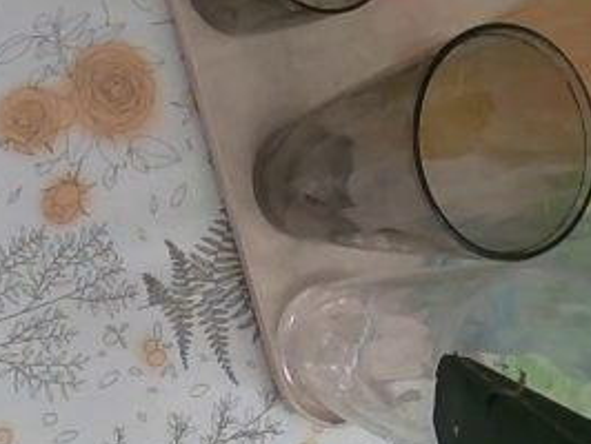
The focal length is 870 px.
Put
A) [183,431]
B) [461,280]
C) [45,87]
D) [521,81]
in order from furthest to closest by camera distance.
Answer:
[183,431], [45,87], [521,81], [461,280]

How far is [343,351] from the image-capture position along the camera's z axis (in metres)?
0.370

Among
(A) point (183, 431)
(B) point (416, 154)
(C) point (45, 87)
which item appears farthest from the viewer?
(A) point (183, 431)

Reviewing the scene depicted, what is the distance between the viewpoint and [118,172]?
393mm

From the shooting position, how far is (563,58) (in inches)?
13.04

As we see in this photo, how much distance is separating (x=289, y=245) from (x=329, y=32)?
0.111m

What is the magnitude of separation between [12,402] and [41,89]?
0.139m

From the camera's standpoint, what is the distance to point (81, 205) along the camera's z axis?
384 mm

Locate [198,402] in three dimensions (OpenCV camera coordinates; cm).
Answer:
(-4.6, 8.6, 40.7)

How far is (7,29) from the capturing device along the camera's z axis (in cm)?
37.1

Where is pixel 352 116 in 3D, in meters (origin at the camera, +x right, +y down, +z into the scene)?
(0.020, -0.040, 0.339)

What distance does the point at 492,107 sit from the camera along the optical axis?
36.3 cm

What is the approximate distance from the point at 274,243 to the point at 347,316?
0.221ft

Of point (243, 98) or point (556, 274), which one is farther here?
point (243, 98)

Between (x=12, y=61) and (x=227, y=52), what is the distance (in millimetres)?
104

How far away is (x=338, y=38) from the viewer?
17.84 inches

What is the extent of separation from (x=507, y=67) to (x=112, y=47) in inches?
6.77

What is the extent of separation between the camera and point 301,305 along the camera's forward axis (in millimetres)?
424

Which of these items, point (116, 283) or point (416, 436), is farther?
point (116, 283)

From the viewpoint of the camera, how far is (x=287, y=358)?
419mm

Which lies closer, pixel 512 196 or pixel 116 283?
pixel 512 196

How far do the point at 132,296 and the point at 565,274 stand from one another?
7.20 inches

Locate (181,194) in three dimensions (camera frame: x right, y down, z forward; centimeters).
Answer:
(-5.4, -1.3, 40.8)
